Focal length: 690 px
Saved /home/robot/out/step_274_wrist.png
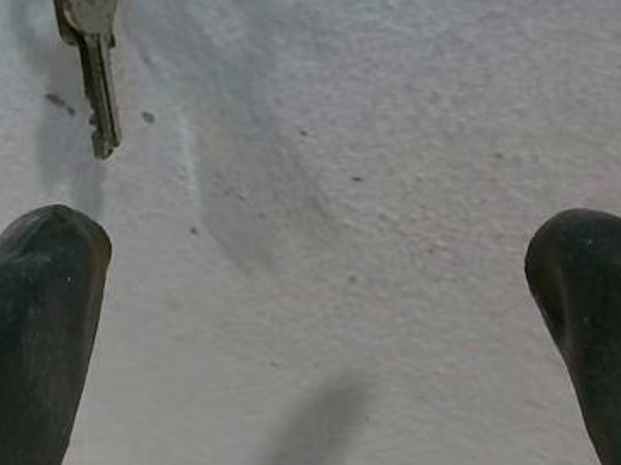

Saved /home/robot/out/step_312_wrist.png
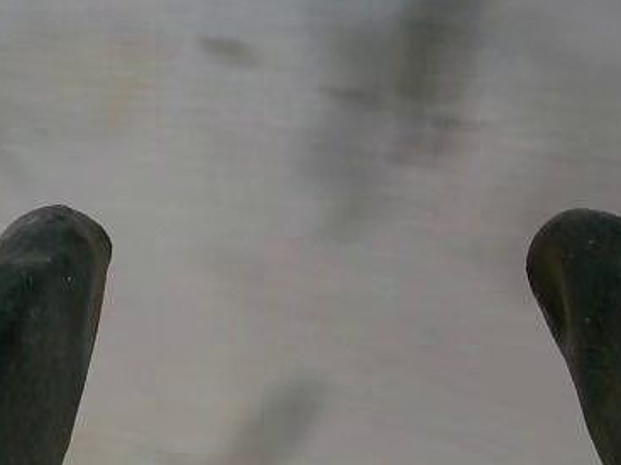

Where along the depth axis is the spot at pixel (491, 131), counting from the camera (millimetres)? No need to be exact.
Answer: About 140 mm from the camera.
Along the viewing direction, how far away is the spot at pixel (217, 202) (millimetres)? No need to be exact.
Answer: It's roughly 192 mm from the lens.
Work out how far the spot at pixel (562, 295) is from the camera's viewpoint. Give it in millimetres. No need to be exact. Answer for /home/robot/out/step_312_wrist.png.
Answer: 98 mm.
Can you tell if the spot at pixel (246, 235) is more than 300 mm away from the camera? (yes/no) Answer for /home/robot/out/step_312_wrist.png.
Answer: no
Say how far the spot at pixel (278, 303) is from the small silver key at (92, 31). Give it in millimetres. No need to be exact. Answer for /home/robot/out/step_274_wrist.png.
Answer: That's roughly 79 mm.
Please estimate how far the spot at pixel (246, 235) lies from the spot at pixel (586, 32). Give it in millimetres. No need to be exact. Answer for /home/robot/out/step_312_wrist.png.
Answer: 104 mm or so.
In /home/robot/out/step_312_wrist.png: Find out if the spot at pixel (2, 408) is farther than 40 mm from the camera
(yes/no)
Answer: yes
